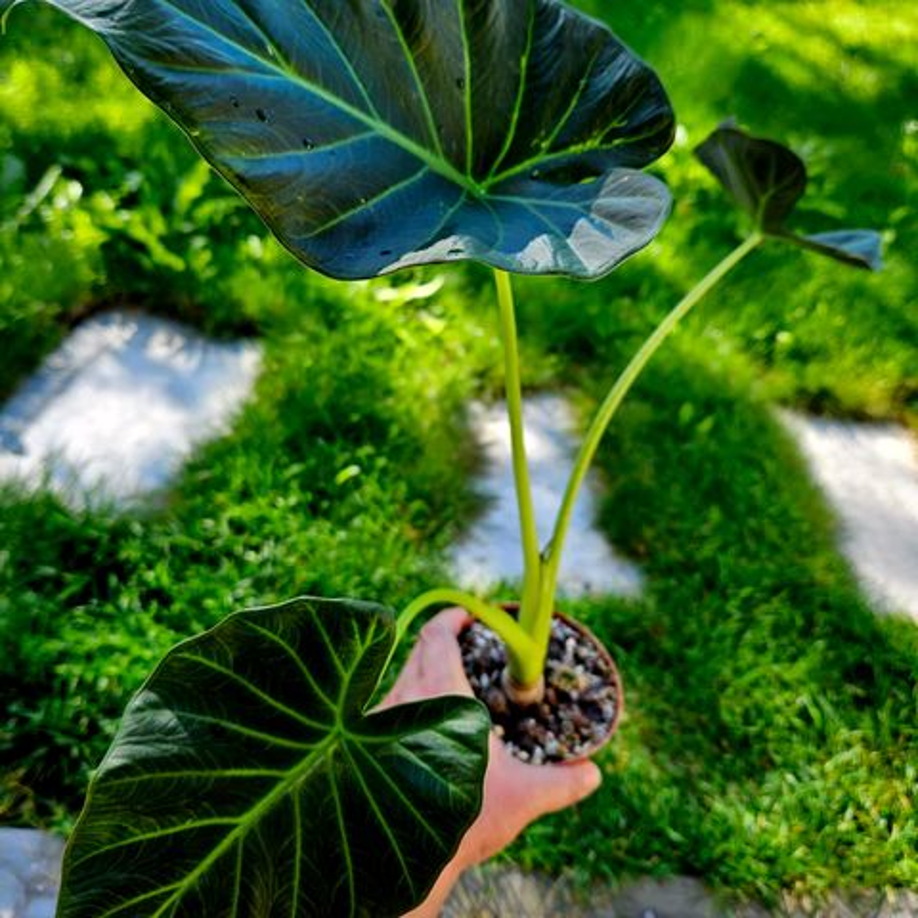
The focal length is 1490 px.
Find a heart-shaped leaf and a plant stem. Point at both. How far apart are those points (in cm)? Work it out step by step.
Heart-shaped leaf: pixel (779, 194), depth ≈ 75.7 cm
Plant stem: pixel (609, 417), depth ≈ 70.9 cm
Gap in the image plane ≈ 14.7 cm
Depth gap = 75.7 − 70.9 = 4.8 cm
Straight-line distance = √(gap in the image plane² + depth gap²) = √(14.7² + 4.8²) = 15.5 cm
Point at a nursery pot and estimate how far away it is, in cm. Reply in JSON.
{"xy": [563, 699], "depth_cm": 80.4}
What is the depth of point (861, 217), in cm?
118.8
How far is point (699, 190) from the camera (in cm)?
119.4
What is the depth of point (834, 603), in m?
0.925
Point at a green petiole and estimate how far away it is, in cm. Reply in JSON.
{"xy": [547, 559], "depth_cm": 72.0}
